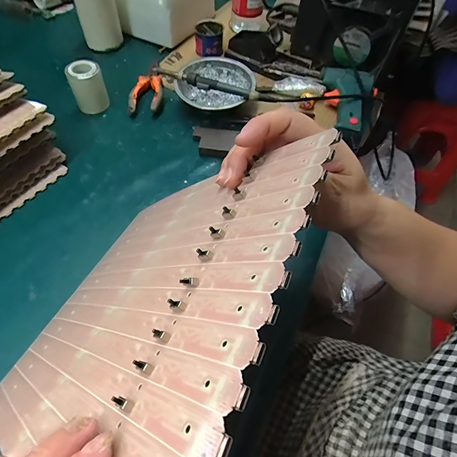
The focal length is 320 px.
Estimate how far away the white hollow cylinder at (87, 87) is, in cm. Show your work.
Opposite edges: (78, 60), (98, 113)
Real size ≈ 9.0 cm
Size in pixels = √((98 − 78)² + (113 − 60)²) = 57 px
Depth = focal length × real size ÷ size in pixels = 320 × 9.0 ÷ 57 = 50.5 cm
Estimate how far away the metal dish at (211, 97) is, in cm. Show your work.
Opposite edges: (174, 86), (256, 81)
Real size ≈ 13.3 cm
Size in pixels = √((256 − 174)² + (86 − 81)²) = 82 px
Depth = focal length × real size ÷ size in pixels = 320 × 13.3 ÷ 82 = 51.9 cm
